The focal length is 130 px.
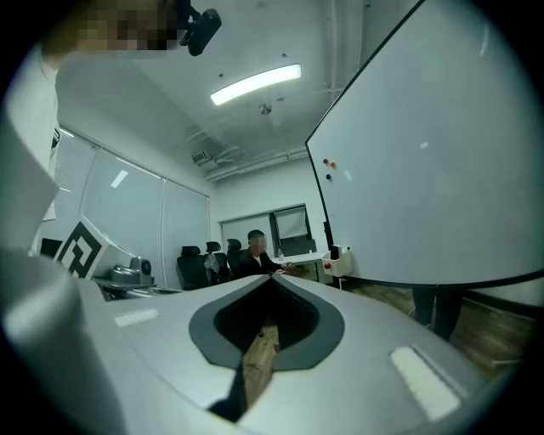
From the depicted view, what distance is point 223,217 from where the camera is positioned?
2.993 m

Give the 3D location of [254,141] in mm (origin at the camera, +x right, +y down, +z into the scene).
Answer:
(-406, -1657, 2696)

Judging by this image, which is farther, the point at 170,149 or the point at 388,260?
the point at 170,149

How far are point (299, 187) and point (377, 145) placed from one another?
7.574 ft

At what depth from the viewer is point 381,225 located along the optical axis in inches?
16.07

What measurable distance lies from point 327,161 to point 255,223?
2.371 metres

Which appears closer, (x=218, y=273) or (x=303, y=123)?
(x=218, y=273)

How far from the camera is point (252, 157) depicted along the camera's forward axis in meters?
2.687

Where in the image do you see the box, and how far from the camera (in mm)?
[342,262], 532 mm

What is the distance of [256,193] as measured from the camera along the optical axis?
2.870 metres

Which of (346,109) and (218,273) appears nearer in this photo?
(346,109)

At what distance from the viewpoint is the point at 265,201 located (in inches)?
109.99

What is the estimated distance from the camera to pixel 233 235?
296.9 cm

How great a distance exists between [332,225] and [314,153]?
0.465 metres

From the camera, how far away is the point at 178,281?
1710mm

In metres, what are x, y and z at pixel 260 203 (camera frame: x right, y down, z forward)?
(-0.262, -0.232, 2.816)

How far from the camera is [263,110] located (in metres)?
1.482

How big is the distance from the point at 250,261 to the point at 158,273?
1503mm
